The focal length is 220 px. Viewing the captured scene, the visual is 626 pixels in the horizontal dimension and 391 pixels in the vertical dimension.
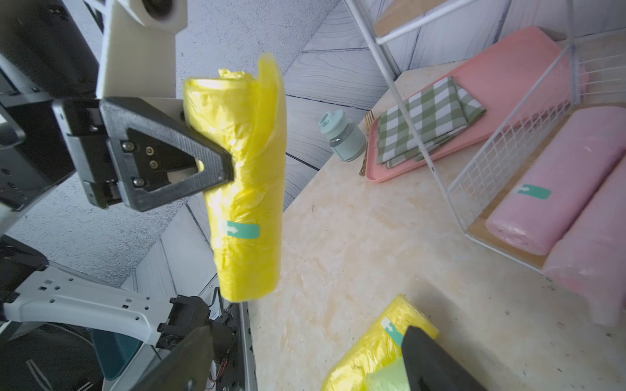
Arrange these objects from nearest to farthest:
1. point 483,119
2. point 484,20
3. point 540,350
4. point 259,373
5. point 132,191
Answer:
point 132,191 → point 540,350 → point 483,119 → point 259,373 → point 484,20

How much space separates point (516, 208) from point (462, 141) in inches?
7.01

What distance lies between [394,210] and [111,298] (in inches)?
18.59

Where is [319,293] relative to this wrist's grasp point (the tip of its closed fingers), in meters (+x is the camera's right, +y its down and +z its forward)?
(0.017, 0.088, 0.286)

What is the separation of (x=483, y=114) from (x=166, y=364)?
0.45 m

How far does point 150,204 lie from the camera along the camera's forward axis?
0.441 feet

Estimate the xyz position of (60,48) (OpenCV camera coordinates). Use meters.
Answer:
(-0.165, -0.100, 0.146)

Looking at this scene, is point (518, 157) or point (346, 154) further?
point (346, 154)

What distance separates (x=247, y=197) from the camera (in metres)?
0.12

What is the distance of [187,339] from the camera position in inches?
3.11

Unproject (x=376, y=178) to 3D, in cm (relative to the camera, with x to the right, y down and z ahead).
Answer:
(13.3, -5.4, 43.3)

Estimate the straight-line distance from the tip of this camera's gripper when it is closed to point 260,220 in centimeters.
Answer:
6.4

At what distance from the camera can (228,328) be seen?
0.45 meters

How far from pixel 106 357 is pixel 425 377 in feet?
3.18

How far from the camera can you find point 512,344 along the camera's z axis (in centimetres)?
19.4

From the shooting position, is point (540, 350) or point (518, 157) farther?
point (518, 157)

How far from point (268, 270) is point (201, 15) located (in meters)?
0.59

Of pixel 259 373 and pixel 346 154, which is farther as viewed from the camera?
pixel 346 154

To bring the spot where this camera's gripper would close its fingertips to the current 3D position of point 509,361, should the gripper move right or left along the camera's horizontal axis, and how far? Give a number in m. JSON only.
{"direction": "right", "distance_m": 0.174}

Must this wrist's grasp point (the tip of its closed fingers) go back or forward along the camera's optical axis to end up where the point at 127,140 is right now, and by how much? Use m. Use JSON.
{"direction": "forward", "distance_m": 0.026}

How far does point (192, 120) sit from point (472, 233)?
0.29m

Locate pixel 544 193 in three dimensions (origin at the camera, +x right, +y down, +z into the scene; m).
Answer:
(0.206, -0.012, 0.191)

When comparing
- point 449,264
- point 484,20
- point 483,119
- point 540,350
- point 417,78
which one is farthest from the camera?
point 417,78

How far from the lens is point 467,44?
46.2cm

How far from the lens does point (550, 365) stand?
174 mm

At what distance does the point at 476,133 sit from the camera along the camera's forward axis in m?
0.33

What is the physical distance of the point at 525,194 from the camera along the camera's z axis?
0.655 feet
